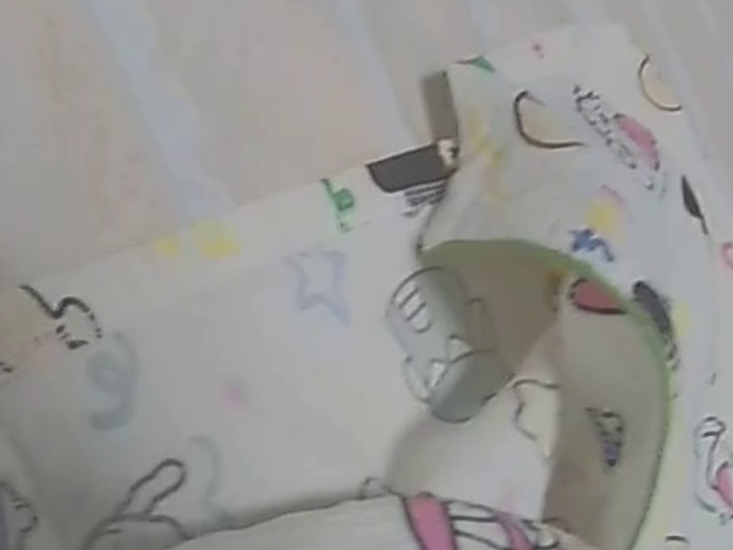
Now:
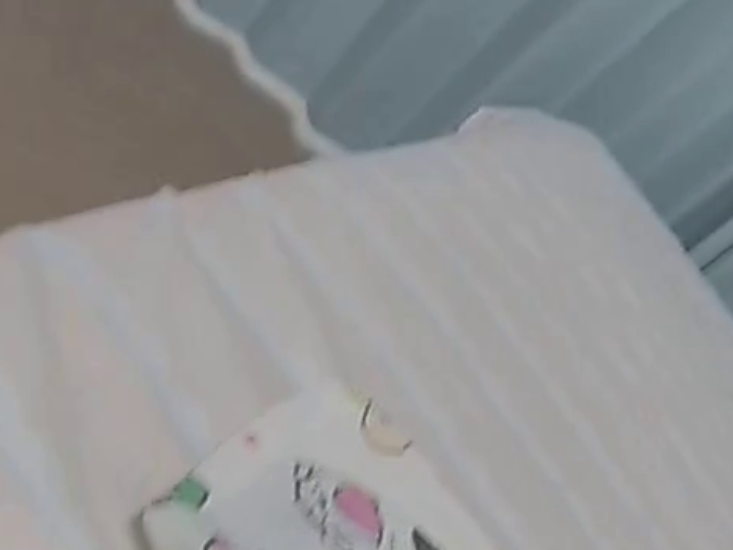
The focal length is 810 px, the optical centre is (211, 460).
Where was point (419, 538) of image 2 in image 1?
[685, 186]
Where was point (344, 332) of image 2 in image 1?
out of view
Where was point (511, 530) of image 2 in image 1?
out of view
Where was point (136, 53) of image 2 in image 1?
out of view
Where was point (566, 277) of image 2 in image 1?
out of view
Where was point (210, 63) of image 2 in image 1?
out of view
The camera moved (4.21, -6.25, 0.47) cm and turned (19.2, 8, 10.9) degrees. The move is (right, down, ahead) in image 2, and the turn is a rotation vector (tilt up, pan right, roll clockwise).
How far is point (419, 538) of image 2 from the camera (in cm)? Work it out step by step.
Same point in image 1: (685, 186)
Lens distortion: too large to triangulate
Depth by eye: about 30.7 cm
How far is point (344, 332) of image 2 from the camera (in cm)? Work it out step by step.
Same point in image 1: out of view, so can't triangulate
Depth by eye: about 40.6 cm
